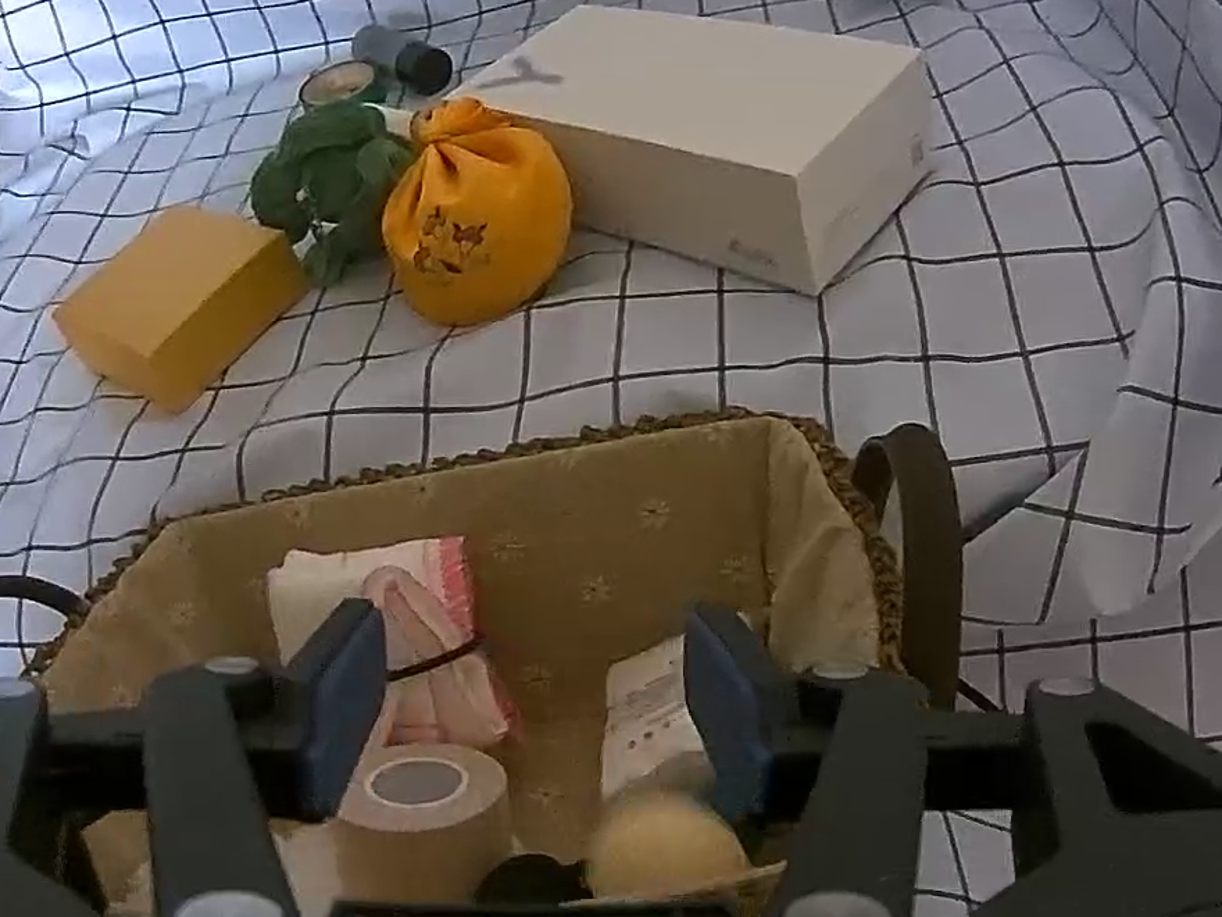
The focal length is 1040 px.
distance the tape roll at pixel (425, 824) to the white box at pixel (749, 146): 23 cm
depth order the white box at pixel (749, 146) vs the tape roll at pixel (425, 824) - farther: the white box
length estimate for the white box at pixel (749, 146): 15 cm
